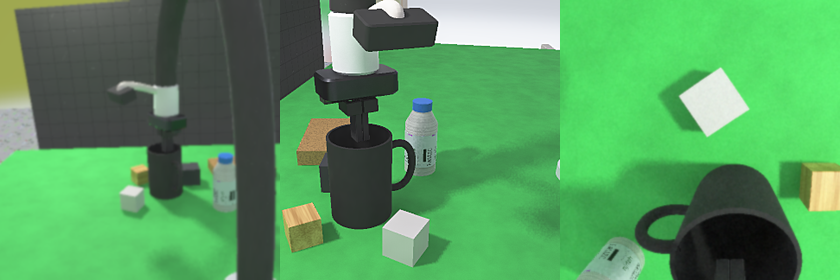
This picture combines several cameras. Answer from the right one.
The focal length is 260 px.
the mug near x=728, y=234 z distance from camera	24.1 cm
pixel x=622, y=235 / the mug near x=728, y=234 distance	11.9 cm
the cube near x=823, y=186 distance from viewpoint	19.2 cm
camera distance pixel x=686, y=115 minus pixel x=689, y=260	6.6 cm
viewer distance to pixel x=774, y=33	21.7 cm
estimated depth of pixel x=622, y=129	24.5 cm
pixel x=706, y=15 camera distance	22.3 cm
